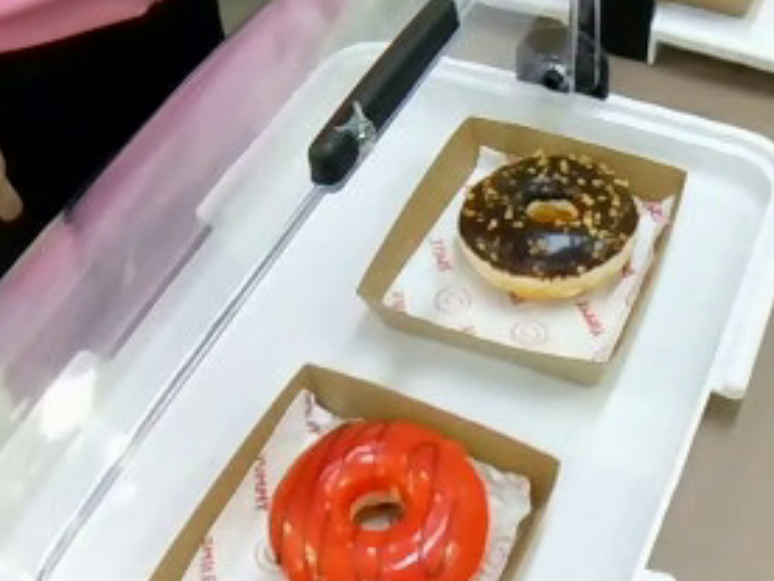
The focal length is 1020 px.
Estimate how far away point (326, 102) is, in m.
0.33
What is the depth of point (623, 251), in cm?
51.4
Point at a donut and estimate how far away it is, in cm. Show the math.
Pixel: (379, 512)
Endpoints: (270, 522), (486, 522)
Size in pixels = 486 - 270 = 216 px
Actual size ≈ 9.0 cm
Distance from the camera = focal length · actual size / size in pixels = 1020 · 9.0 / 216 = 42.5 cm
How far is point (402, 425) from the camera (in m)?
0.44
